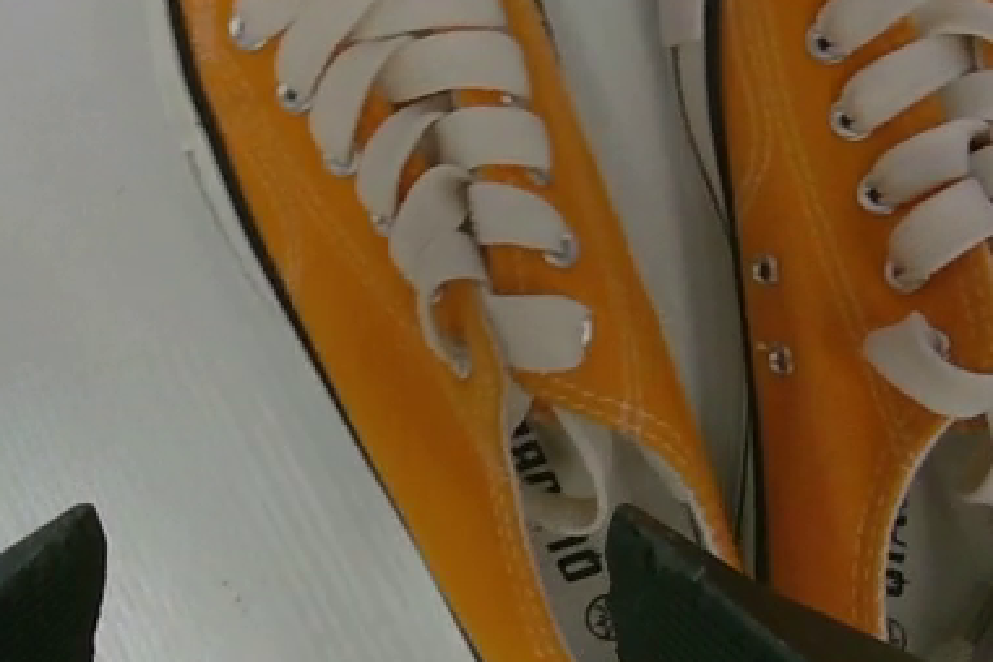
hand lateral shift for the shoe near (x=387, y=149) ... 0.7 cm to the right.
tool tip to the shoe near (x=387, y=149) along axis ... 8.6 cm.
